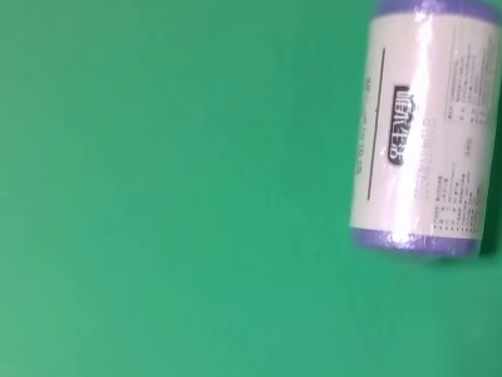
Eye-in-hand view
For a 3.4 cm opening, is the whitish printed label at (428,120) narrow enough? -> no
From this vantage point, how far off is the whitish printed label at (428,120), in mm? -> 334 mm
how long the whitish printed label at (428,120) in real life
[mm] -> 94 mm
